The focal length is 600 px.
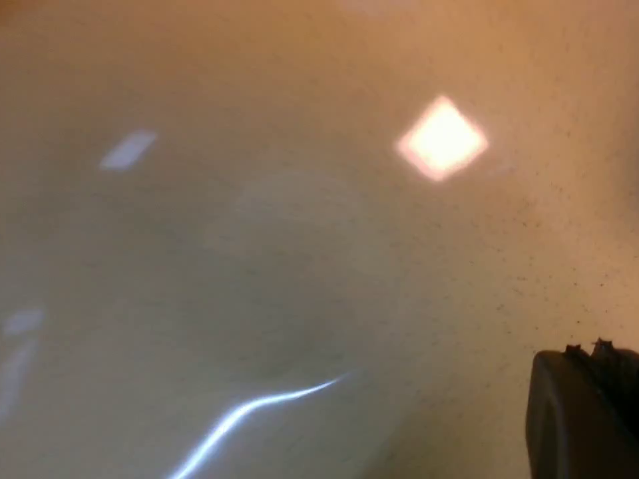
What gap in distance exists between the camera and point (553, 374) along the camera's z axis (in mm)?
107

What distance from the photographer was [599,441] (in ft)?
0.28

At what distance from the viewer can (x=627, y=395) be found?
0.10 m

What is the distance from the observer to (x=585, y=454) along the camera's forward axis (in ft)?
0.28

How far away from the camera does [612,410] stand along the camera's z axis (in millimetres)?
91

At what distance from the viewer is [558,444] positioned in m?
0.10
